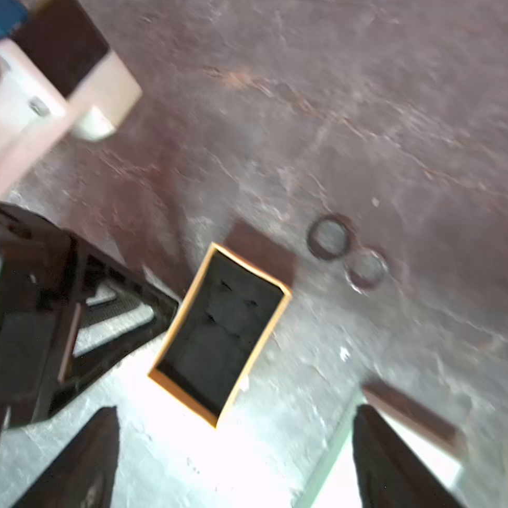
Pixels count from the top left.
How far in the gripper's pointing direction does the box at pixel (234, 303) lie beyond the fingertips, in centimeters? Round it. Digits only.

10

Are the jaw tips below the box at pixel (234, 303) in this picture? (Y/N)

Y

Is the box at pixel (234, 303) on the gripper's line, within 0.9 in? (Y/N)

N

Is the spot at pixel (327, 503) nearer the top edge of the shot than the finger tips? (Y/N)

N

